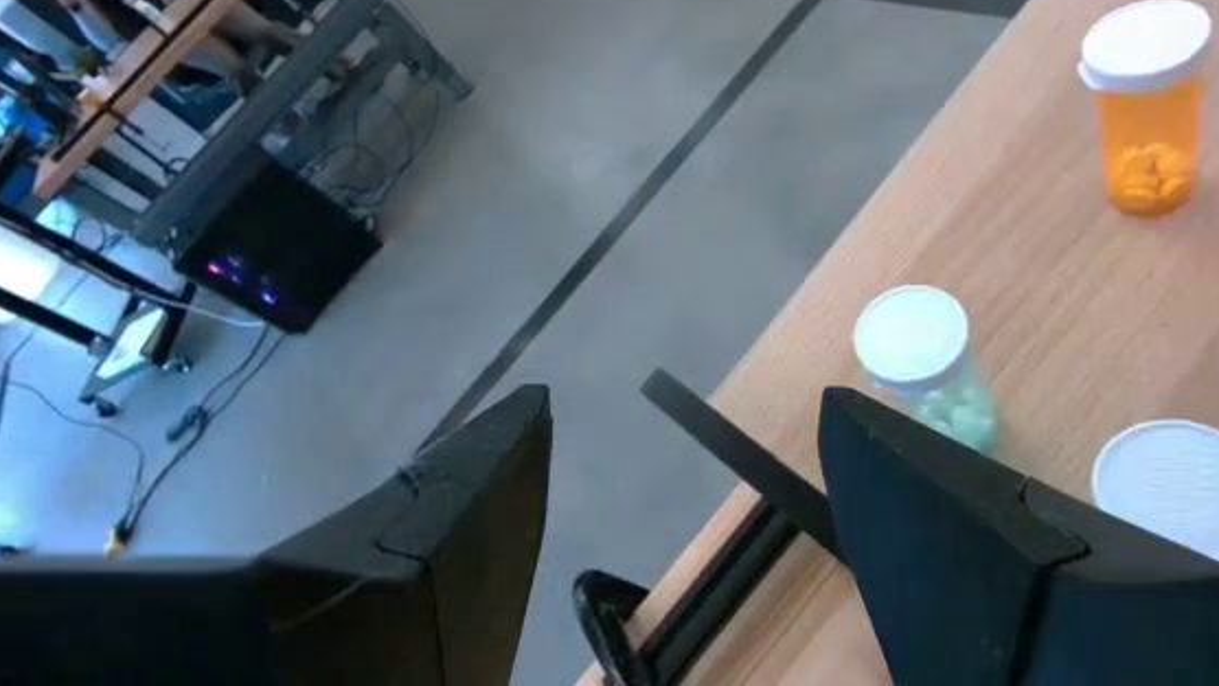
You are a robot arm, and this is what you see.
Is it false that the yellow medicine bottle at <1147, 40> sits right of the photo's centre?
A: no B: yes
Answer: A
Suppose the image is cut down the middle and the two halves trade places. Would the yellow medicine bottle at <1147, 40> then sit in the right-hand half?
A: no B: yes
Answer: A
If fog creeps into the image from the top edge, which of the yellow medicine bottle at <1147, 40> or the white cap at <1182, 478> is swallowed first?
A: the yellow medicine bottle B: the white cap
Answer: A
